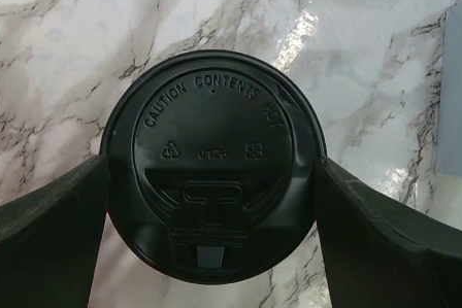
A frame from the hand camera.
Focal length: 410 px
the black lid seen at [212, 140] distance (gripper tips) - 10 mm
